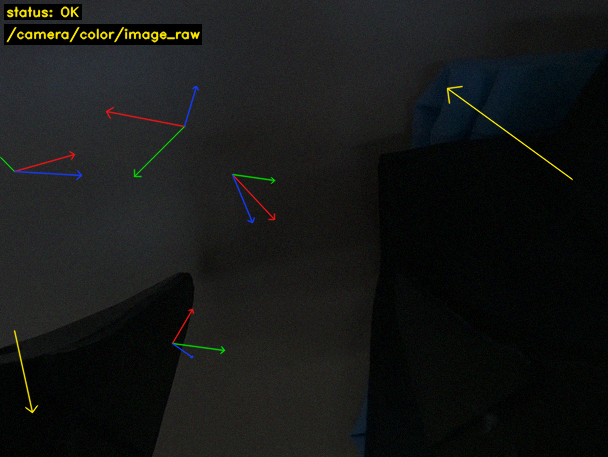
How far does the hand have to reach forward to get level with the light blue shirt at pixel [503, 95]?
0.024 m
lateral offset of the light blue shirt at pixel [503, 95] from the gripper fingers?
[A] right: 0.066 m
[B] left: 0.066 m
A
